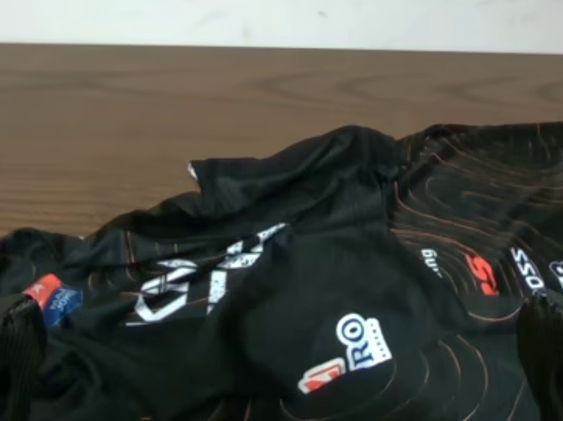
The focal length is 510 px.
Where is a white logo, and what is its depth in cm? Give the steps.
Location: (361, 336)
Endpoints: (352, 314), (371, 365)
Span in the image = sqrt((371 - 352)^2 + (365 - 314)^2) = 54 px
Real span ≈ 2.9 cm
Distance from the camera = focal length * real span / span in the image = 510 * 2.9 / 54 = 27.4 cm
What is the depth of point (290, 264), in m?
0.321
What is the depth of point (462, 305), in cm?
29.6
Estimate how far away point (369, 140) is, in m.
0.406
